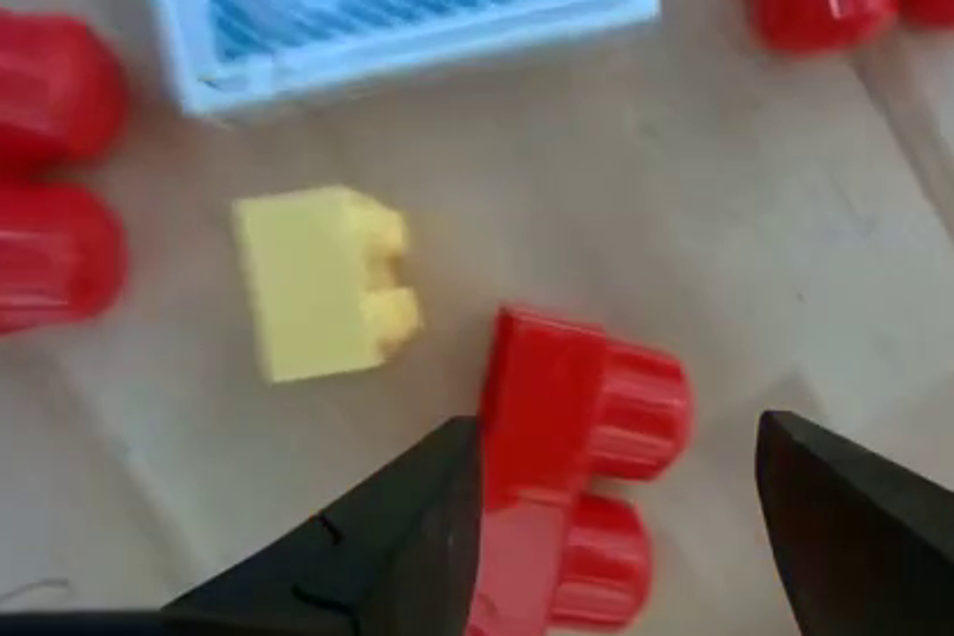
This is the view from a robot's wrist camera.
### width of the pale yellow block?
I'd estimate 24 mm.

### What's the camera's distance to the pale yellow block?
Estimated at 131 mm.

